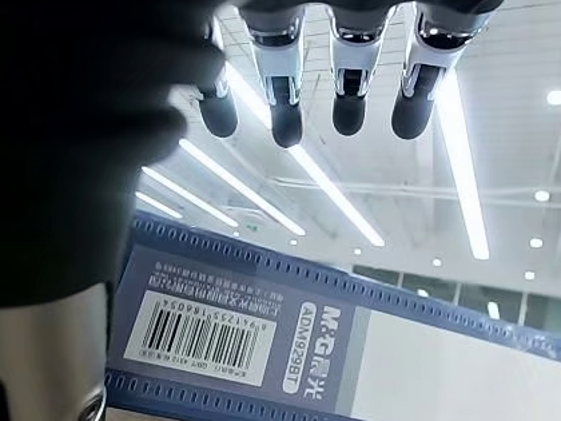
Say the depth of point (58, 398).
Looks like 7 cm.
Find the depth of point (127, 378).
It's 8 cm away.
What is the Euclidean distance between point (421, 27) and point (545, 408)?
Around 11 cm.
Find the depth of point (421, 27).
Close to 13 cm.
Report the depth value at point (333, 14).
It's about 12 cm away.
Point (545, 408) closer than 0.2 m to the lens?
Yes
